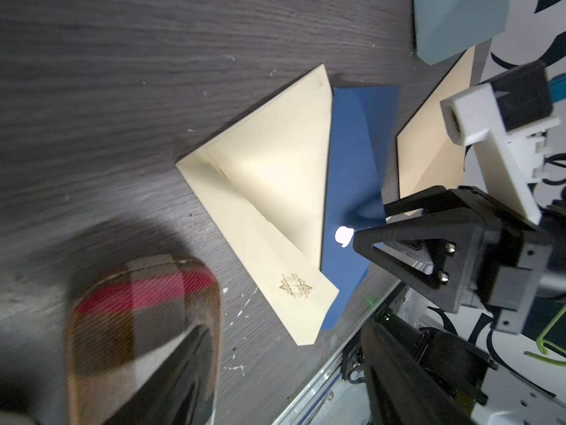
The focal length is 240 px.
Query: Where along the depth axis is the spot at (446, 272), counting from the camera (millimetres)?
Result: 162 mm
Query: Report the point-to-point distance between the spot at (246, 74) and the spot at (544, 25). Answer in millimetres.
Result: 554 mm
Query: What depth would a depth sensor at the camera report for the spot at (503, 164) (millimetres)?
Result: 146 mm
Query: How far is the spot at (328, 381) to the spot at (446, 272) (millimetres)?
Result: 278 mm
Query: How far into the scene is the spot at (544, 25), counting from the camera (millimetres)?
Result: 370 mm
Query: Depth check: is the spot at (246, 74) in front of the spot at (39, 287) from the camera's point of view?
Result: no
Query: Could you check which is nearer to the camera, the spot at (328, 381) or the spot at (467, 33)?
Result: the spot at (467, 33)
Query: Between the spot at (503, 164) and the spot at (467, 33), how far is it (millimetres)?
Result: 197 mm
